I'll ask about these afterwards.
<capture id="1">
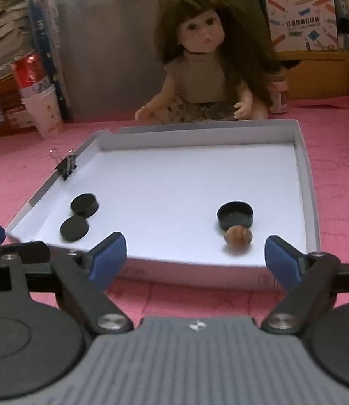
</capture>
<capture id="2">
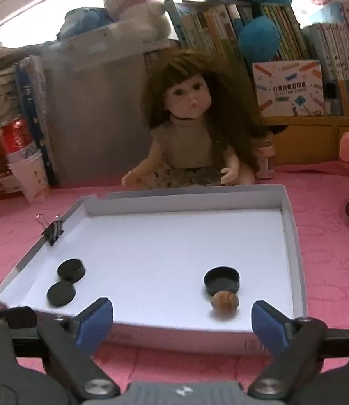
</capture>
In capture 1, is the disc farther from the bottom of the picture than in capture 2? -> Yes
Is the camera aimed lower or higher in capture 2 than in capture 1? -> Higher
